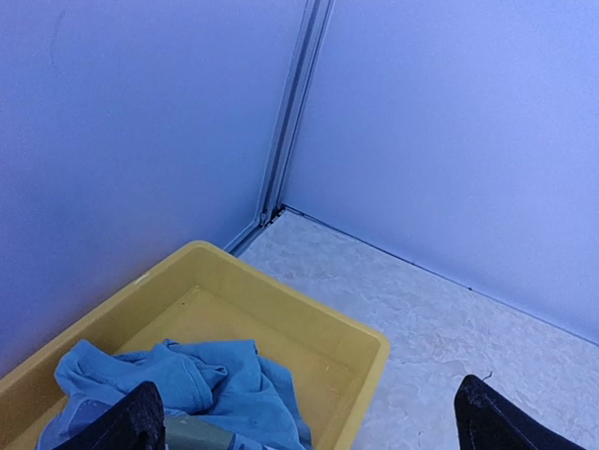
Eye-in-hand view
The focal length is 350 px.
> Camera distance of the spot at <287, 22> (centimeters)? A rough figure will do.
42 cm
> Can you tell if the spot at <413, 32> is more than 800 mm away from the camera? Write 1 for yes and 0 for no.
0
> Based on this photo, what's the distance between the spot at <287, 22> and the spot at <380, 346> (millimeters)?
416 mm
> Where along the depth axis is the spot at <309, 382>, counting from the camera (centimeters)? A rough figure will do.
33 cm
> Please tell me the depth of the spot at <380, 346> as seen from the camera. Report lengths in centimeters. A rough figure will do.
32 cm
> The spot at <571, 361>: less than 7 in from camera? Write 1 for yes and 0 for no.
0
